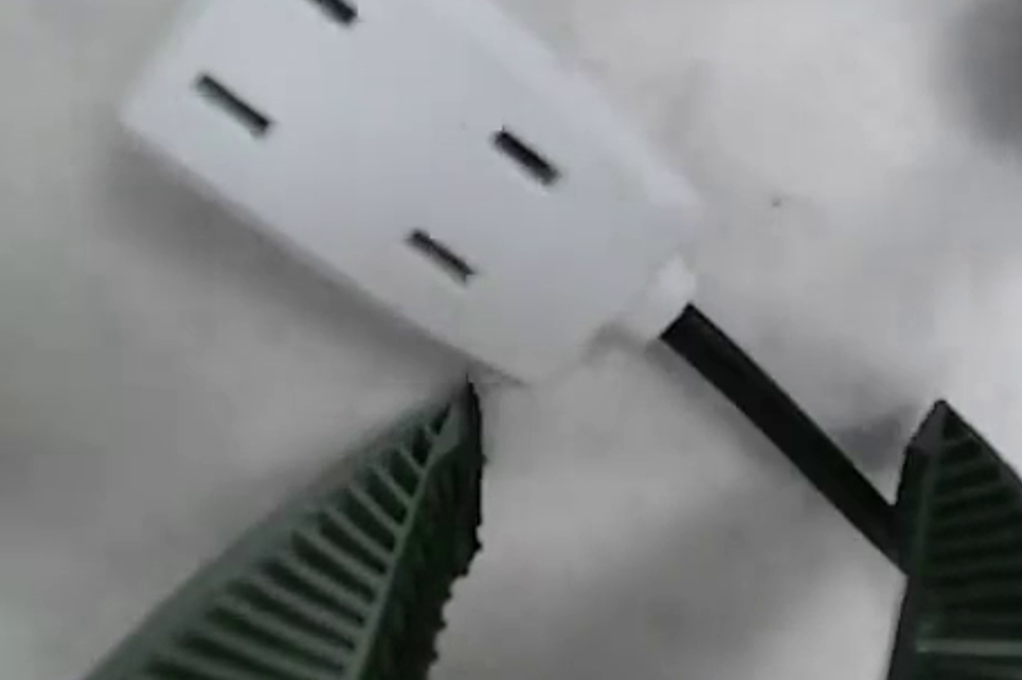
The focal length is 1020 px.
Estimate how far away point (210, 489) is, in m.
0.109
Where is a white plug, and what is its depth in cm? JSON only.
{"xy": [341, 91], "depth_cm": 8.0}
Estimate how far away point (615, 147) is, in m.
0.084
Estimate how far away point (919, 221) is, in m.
0.099
